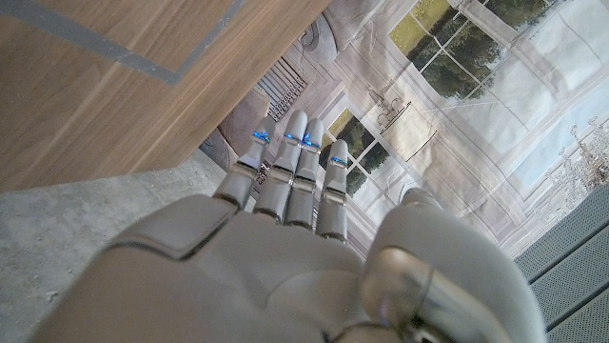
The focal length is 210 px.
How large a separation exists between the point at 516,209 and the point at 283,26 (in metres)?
0.739

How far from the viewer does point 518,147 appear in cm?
53.8

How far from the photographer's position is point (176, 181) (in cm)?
55.4

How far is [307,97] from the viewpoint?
0.606 meters

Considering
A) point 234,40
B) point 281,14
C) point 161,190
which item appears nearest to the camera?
point 234,40

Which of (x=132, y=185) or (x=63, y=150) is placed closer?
(x=63, y=150)

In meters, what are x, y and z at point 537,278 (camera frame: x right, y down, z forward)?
(1.287, 0.518, 1.191)

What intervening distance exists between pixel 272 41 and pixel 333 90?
203mm

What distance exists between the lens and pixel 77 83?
233mm

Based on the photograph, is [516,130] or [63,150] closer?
[63,150]

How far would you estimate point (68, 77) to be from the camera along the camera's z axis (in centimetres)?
22.3

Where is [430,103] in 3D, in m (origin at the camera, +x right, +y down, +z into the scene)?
(0.333, -0.190, 0.577)

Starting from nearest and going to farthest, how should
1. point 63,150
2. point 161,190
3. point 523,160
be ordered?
point 63,150
point 161,190
point 523,160

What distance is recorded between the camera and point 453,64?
21.72 inches

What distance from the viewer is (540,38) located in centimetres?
49.5

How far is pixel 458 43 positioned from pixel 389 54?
0.169 metres

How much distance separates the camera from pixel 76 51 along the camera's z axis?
0.691 feet

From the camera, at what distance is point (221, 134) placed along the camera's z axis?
0.607m

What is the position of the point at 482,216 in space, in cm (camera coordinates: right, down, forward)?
(47.9, 9.6, 58.1)

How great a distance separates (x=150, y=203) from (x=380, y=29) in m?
0.673

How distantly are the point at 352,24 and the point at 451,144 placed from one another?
40.2cm

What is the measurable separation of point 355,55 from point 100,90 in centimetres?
54.4

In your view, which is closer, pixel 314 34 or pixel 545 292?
pixel 314 34
